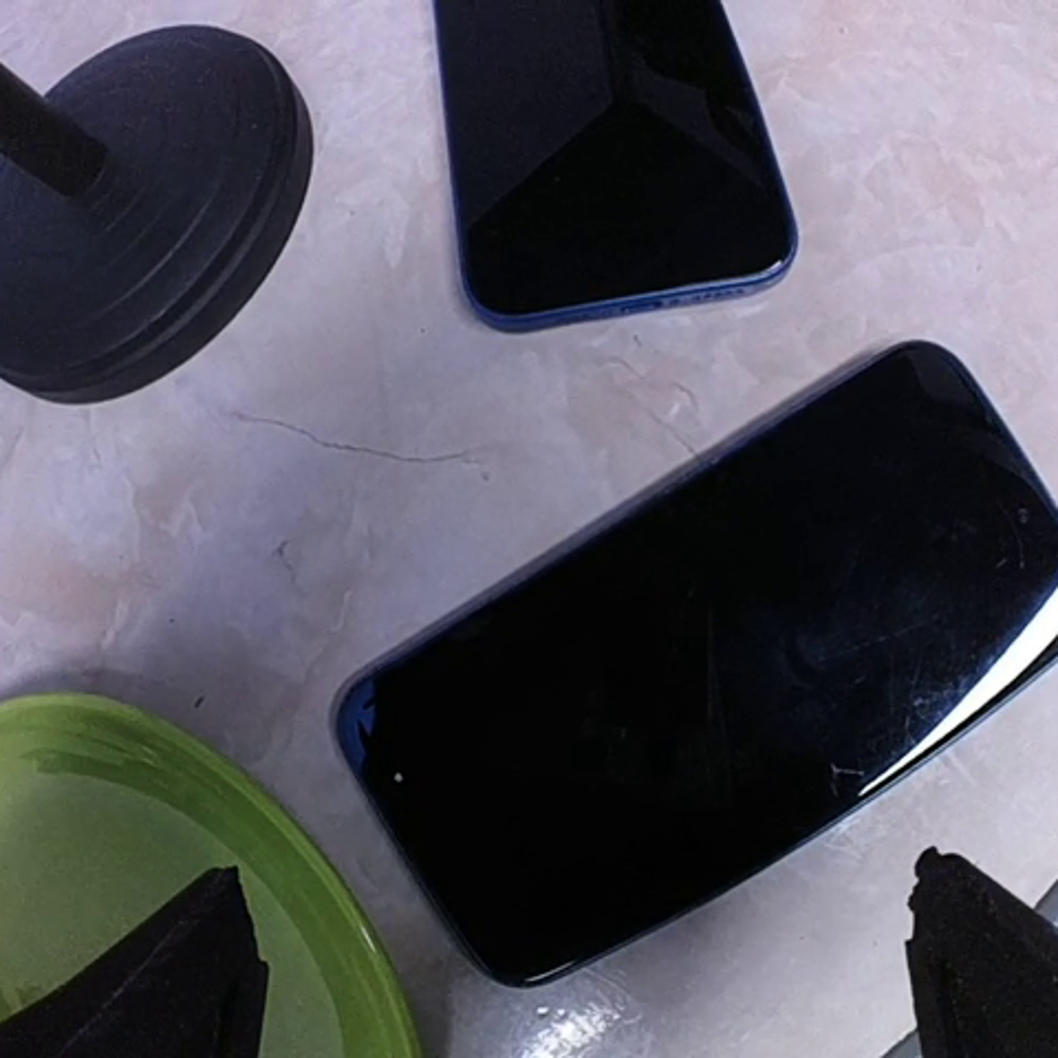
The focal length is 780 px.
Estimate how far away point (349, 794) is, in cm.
15.0
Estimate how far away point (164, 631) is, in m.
0.16
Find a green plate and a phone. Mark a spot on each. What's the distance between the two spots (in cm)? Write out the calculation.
Green plate: at (73, 810), depth ≈ 14.9 cm
Phone: at (627, 728), depth ≈ 14.1 cm
Offset in the image plane ≈ 13.0 cm
Depth offset = 14.9 − 14.1 = 0.8 cm
Distance = √(offset in the image plane² + depth offset²) = √(13.0² + 0.8²) = 13.0 cm
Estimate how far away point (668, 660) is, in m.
0.14
